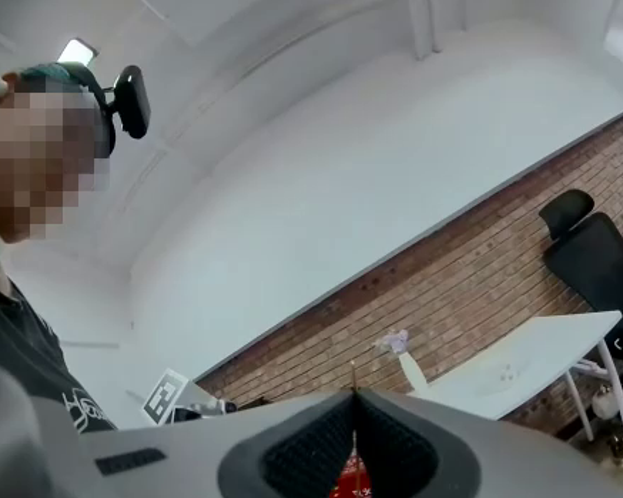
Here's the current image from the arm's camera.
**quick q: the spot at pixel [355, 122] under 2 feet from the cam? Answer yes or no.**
No

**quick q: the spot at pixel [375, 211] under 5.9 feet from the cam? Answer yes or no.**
Yes

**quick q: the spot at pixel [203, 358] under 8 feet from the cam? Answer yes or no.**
Yes

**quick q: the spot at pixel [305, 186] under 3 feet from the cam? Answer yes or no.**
No

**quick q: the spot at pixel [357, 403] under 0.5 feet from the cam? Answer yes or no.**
Yes

